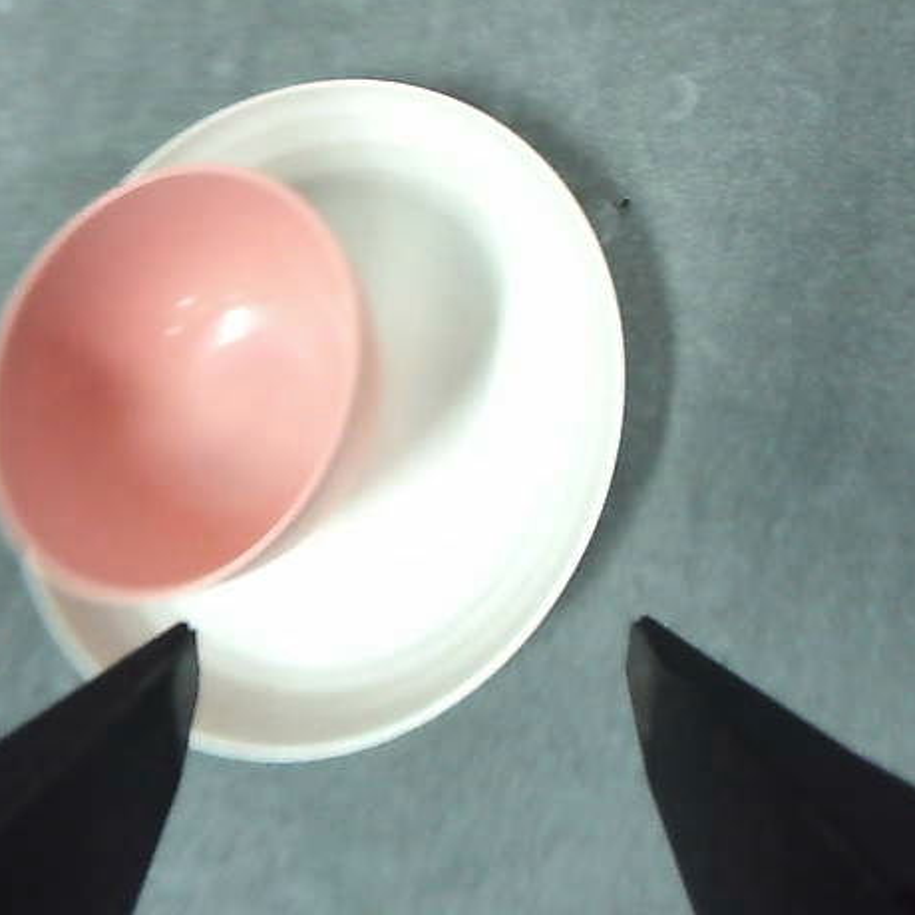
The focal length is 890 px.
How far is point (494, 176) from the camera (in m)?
0.263
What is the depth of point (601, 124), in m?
0.276
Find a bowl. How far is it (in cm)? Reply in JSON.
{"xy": [170, 368], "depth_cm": 30.2}
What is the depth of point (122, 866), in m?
0.099
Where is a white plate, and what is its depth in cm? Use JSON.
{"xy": [440, 542], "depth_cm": 25.9}
